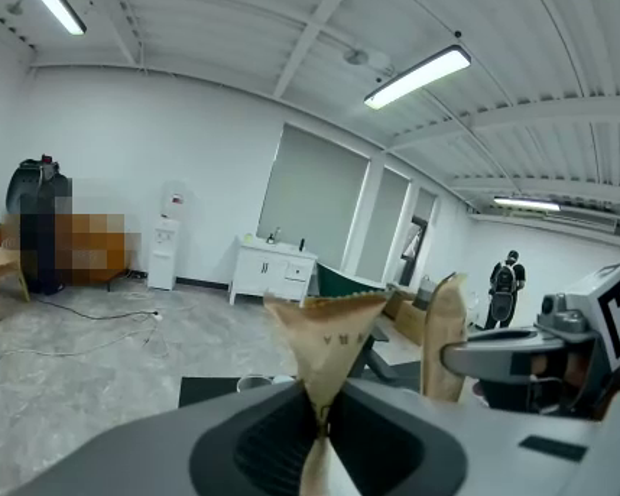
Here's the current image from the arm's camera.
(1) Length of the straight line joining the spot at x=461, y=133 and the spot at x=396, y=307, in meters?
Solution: 2.69 m
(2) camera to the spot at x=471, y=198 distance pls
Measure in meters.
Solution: 4.12 m
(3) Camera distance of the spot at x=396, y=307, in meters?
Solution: 3.38 m
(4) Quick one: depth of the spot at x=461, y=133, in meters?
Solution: 2.11 m
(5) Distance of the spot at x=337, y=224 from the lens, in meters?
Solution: 3.56 m
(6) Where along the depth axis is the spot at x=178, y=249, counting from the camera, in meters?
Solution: 2.66 m
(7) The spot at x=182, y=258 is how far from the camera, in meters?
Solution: 2.69 m
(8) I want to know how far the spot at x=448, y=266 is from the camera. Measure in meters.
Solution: 4.48 m
